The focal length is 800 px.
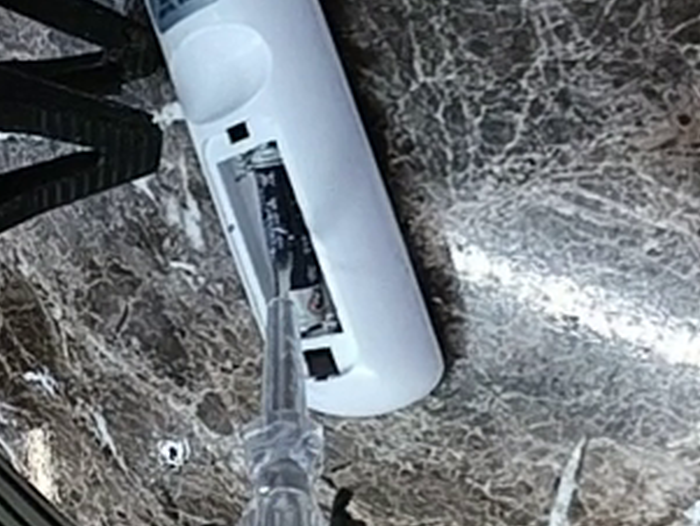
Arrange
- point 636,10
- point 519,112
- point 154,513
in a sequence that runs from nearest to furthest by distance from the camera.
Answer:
point 636,10 < point 519,112 < point 154,513

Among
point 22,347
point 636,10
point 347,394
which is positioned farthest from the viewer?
point 22,347

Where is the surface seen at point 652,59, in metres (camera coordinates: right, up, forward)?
(0.056, 0.035, 0.135)

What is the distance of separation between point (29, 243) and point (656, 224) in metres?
0.241

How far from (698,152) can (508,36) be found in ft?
0.144

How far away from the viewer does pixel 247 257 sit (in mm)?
191

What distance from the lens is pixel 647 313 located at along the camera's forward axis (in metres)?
0.152

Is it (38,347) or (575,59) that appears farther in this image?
(38,347)

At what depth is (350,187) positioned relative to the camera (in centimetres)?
17.4

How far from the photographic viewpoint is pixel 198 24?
17.0 cm

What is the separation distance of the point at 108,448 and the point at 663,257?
0.240 meters

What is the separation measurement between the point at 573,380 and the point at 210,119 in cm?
10.0

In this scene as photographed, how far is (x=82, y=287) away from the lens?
281 millimetres

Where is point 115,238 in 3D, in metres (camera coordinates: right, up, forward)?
(-0.078, 0.007, 0.258)

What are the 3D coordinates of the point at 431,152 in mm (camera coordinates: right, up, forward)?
(18, 24, 171)

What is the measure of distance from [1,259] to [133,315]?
9.4 cm

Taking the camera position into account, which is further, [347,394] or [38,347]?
[38,347]

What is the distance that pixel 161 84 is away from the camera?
219 millimetres

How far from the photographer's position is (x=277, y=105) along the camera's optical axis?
0.170 metres

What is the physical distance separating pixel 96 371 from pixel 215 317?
8.5 centimetres

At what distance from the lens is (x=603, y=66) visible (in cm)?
14.1

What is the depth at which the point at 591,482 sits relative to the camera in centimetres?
17.3

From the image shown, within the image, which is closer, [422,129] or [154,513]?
[422,129]
